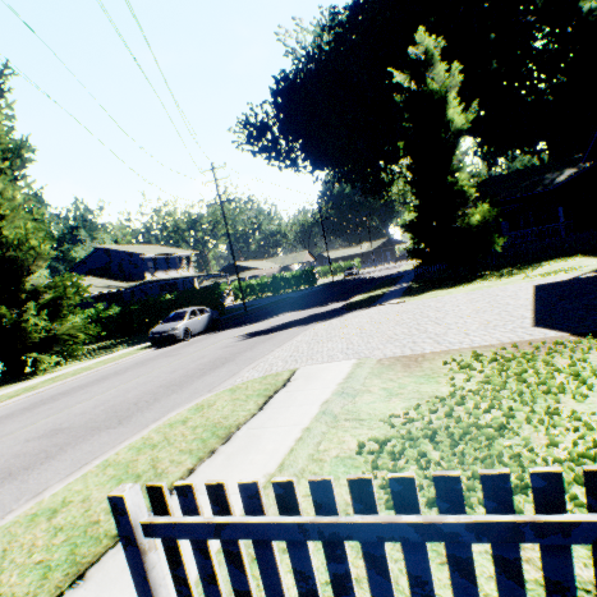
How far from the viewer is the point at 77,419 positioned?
953 centimetres

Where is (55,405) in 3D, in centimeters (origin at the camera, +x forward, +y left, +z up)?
(1178, 693, -313)

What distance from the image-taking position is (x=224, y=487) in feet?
6.78

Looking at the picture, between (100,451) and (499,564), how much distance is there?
6.99 meters

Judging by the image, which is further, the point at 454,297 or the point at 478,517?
the point at 454,297

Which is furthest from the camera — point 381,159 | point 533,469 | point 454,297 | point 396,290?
point 381,159

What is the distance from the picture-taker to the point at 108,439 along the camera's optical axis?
7.61 metres

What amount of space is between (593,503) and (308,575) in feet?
4.45

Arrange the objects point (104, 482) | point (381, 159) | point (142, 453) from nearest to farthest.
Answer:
point (104, 482)
point (142, 453)
point (381, 159)

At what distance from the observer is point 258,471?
15.5ft

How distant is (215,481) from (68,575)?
101 inches

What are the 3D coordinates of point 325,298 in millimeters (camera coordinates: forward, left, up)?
(31828, -2168, -137)

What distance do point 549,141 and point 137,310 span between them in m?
49.5

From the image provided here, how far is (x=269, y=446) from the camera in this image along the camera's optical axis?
5.37 metres

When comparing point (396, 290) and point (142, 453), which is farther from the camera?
point (396, 290)

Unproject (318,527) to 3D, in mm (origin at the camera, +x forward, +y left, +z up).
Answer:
(1871, -102, -1105)

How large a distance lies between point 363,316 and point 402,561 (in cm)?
1371

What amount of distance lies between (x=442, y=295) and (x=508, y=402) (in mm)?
13593

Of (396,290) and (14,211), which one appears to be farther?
(396,290)

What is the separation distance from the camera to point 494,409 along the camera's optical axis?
5.26 metres

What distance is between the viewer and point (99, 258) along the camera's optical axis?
51.3 metres

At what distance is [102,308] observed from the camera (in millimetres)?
38238

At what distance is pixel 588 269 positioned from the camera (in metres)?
17.2
